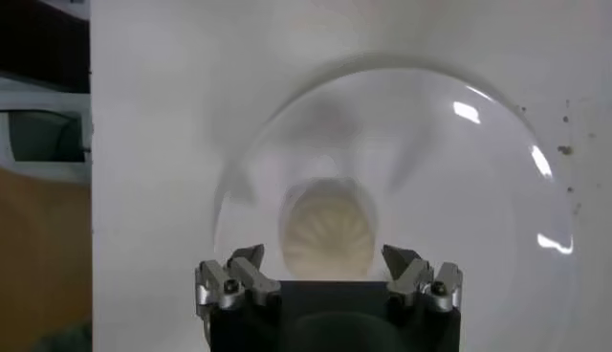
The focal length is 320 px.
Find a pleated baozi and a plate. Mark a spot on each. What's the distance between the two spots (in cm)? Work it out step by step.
Pleated baozi: at (327, 228), depth ≈ 27.9 cm
Plate: at (469, 201), depth ≈ 29.1 cm
Gap in the image plane ≈ 13.3 cm
Depth gap = 29.1 − 27.9 = 1.2 cm
Distance = √(gap in the image plane² + depth gap²) = √(13.3² + 1.2²) = 13.4 cm
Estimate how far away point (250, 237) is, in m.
0.274
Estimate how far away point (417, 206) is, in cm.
28.9
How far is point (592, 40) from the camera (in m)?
0.305
